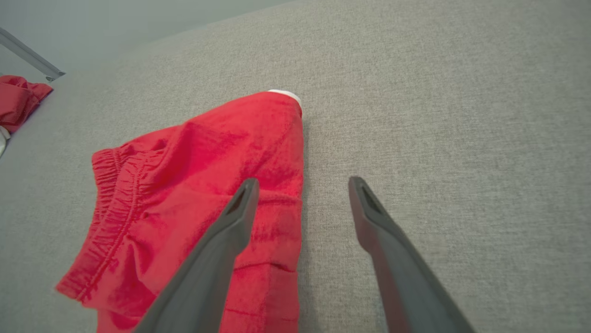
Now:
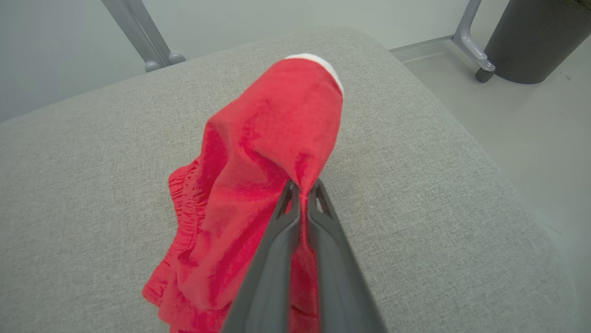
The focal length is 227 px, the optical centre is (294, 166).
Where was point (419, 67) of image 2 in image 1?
out of view
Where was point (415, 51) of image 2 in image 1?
out of view
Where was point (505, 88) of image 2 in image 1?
out of view
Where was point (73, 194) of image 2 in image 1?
[312, 102]
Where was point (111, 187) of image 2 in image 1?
[363, 101]
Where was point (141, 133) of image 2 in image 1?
[387, 45]
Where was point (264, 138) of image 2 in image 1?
moved
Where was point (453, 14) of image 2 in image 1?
out of view
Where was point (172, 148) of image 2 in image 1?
[441, 66]
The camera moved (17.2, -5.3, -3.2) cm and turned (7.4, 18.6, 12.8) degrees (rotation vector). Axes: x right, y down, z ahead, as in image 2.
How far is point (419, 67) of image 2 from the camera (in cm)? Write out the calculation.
Match in image 1: out of view, so can't triangulate
Estimated depth: about 86.6 cm
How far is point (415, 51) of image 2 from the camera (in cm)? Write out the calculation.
Match in image 1: out of view, so can't triangulate
Estimated depth: about 84.0 cm
